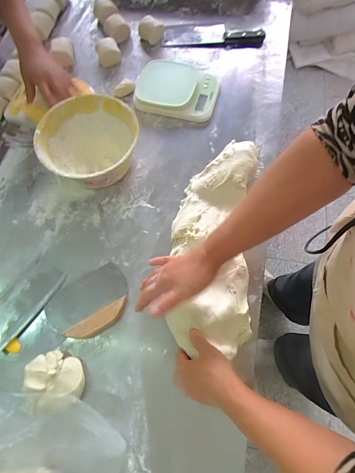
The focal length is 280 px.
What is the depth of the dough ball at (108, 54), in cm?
76.0
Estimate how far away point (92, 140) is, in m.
0.56
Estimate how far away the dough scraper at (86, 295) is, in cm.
53.4
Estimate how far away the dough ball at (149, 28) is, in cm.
77.5
